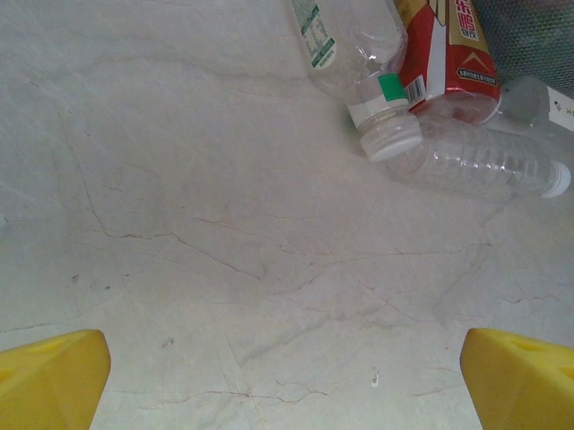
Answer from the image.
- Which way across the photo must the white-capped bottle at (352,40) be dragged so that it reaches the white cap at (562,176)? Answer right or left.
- Right.
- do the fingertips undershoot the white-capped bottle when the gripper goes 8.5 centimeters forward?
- Yes.
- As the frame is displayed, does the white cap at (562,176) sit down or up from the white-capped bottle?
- Down.
